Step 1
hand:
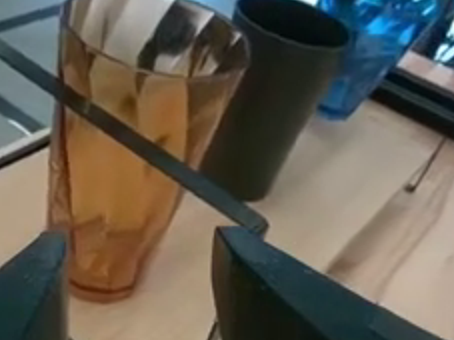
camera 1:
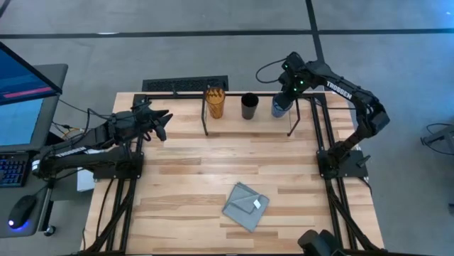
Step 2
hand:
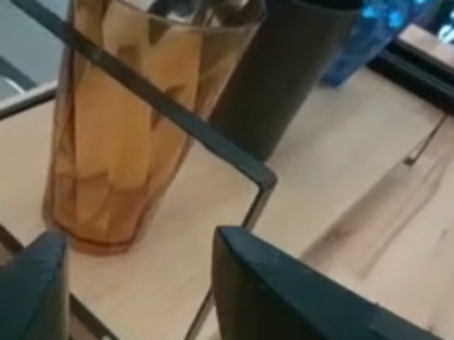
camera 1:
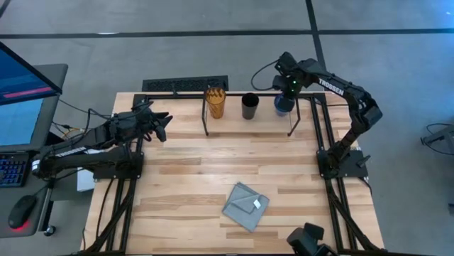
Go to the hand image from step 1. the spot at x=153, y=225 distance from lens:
333 millimetres.
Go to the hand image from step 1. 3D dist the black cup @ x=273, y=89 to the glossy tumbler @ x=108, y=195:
155 millimetres.
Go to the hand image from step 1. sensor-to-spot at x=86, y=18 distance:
306 millimetres.
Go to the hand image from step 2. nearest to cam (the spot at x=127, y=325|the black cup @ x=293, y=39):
The spot at x=127, y=325.
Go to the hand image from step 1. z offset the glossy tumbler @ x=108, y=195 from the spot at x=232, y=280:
211 millimetres.
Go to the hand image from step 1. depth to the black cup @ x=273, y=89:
422 millimetres.
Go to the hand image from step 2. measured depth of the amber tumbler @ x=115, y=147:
304 millimetres.
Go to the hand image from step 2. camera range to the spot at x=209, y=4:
324 millimetres.
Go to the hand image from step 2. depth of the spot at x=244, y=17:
308 millimetres.
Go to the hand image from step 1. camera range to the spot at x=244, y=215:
247 millimetres.
